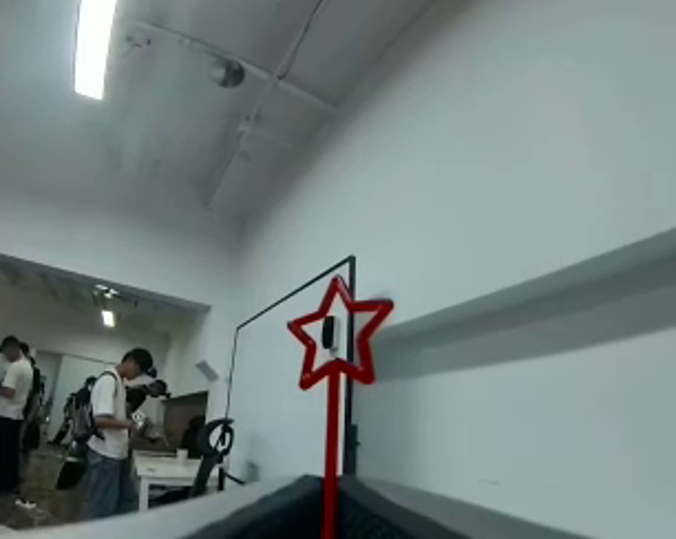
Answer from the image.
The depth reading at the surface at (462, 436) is 93.1 centimeters.
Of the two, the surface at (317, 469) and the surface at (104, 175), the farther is the surface at (104, 175).
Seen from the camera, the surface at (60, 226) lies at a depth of 235.9 centimeters.
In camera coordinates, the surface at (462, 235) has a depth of 100.2 centimeters.
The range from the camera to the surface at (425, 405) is 109.5 centimeters.
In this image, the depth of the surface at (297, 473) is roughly 107.2 centimeters.
